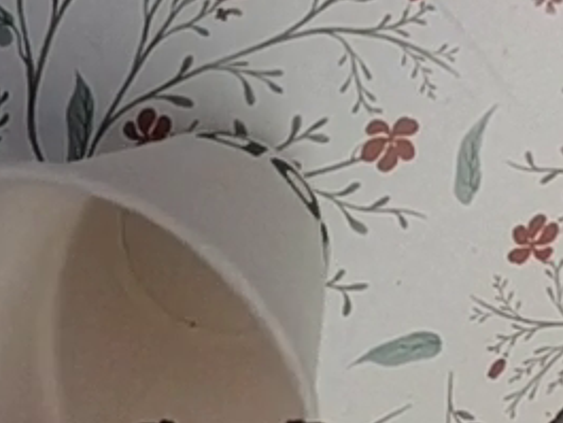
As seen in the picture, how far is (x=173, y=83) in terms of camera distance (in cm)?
21.1

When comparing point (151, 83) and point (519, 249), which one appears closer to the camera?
point (151, 83)

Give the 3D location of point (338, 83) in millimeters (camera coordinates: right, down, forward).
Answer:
(17, -38, 215)

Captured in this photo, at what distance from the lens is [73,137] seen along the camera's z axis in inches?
8.40

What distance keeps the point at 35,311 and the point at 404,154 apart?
0.119 m

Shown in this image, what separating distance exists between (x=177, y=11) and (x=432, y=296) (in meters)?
0.124

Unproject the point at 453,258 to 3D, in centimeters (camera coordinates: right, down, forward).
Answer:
(5.7, 1.6, 23.7)

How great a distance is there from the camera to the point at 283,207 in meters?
0.210

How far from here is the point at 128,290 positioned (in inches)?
8.73

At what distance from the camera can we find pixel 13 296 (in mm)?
170

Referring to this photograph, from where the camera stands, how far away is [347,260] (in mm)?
233

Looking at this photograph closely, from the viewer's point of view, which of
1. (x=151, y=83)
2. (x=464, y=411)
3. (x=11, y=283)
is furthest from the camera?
(x=464, y=411)

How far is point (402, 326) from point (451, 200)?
0.046 meters

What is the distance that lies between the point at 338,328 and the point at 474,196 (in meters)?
0.062

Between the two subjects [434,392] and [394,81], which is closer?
[394,81]

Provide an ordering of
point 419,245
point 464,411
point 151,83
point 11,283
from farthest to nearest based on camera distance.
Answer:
point 464,411 → point 419,245 → point 151,83 → point 11,283

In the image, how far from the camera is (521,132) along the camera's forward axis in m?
0.225

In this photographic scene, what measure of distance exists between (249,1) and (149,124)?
0.048 m

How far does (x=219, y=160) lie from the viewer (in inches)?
7.92

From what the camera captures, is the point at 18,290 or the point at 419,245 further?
the point at 419,245

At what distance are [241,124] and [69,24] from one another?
0.060m

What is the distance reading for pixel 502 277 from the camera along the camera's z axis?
0.790 ft

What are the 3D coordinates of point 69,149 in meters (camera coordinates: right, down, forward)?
(-0.065, -0.018, 0.214)
